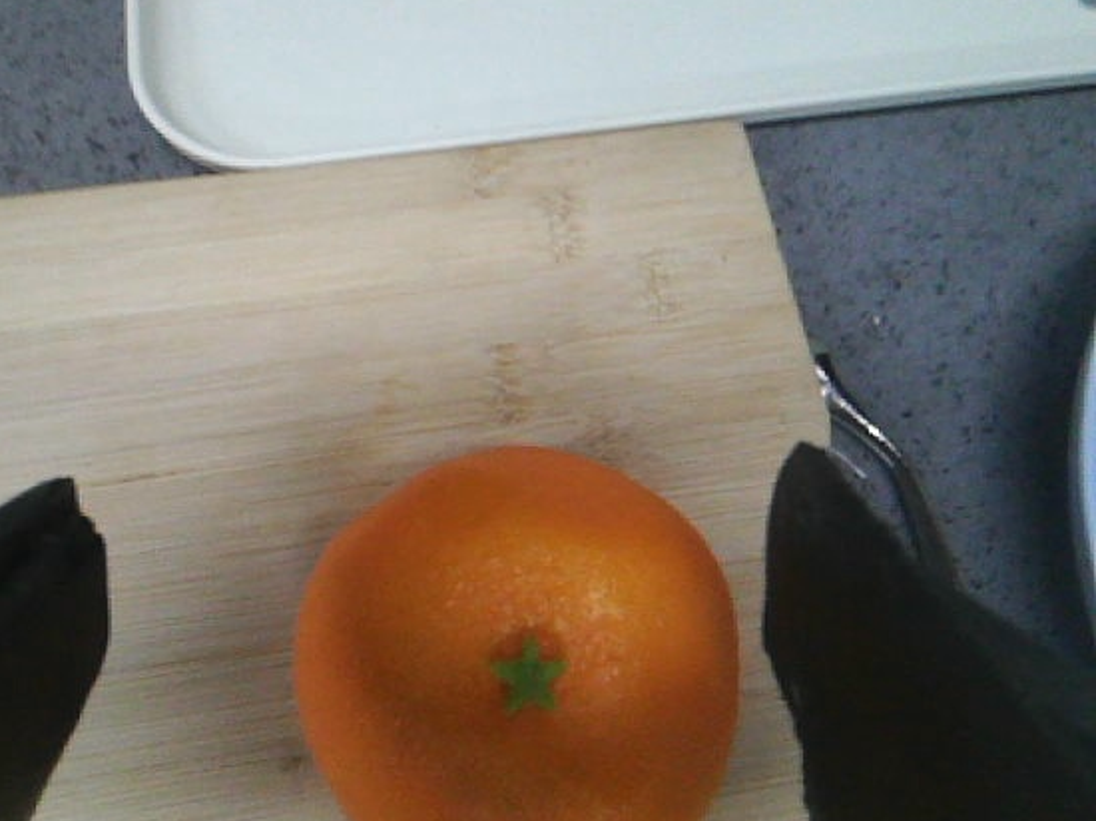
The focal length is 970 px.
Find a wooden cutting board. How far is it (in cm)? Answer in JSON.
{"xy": [240, 351], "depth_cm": 21.8}
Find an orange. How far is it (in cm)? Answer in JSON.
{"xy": [519, 634], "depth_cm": 14.5}
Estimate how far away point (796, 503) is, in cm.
10.2
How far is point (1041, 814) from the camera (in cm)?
6.4
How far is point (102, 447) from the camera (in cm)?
21.0
